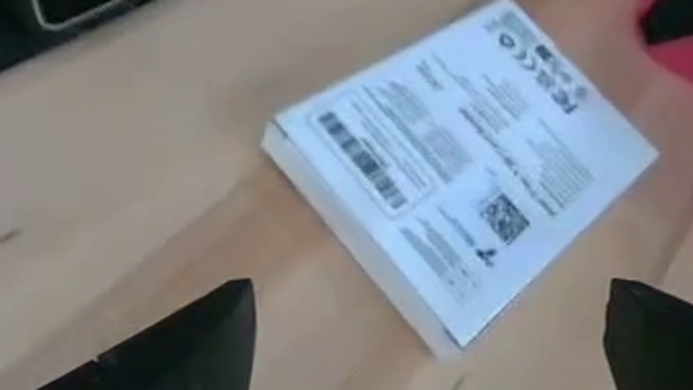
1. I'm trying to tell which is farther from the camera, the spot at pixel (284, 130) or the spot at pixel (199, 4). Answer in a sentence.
Of the spot at pixel (284, 130) and the spot at pixel (199, 4), the more distant from the viewpoint is the spot at pixel (199, 4).
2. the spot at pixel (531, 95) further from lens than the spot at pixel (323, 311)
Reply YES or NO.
YES
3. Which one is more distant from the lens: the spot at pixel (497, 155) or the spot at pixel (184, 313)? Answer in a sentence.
Of the two, the spot at pixel (497, 155) and the spot at pixel (184, 313), the farther is the spot at pixel (497, 155).
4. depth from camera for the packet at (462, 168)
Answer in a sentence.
The scene depth at the packet at (462, 168) is 0.193 m.
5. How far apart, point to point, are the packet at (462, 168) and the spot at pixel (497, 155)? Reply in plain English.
Straight-line distance, the packet at (462, 168) to the spot at pixel (497, 155): 0.015 m.
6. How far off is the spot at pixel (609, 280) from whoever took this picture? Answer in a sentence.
The scene depth at the spot at pixel (609, 280) is 0.210 m.
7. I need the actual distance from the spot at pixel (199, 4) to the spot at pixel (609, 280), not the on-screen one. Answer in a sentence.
The distance of the spot at pixel (199, 4) from the spot at pixel (609, 280) is about 0.165 m.
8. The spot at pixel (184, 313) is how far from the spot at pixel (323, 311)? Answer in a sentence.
The distance separating the spot at pixel (323, 311) and the spot at pixel (184, 313) is roughly 0.088 m.
